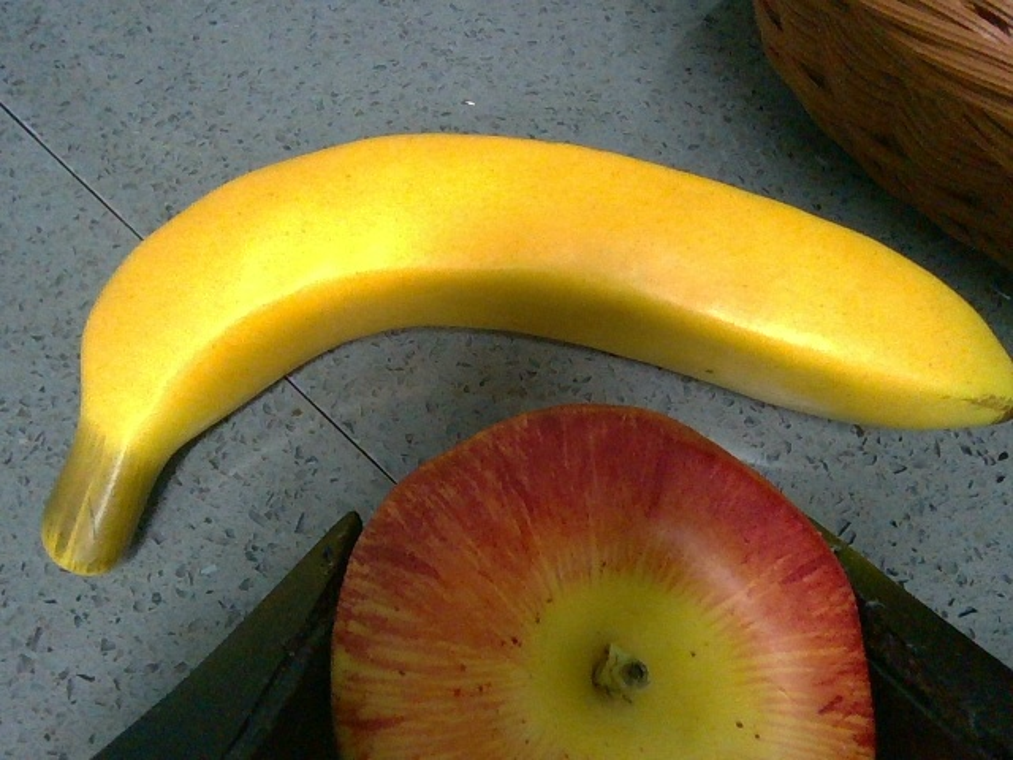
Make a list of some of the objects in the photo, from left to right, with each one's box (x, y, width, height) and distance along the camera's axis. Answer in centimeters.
- yellow banana: [43, 135, 970, 438], 12.4 cm
- brown wicker basket: [753, 0, 260, 269], 11.9 cm

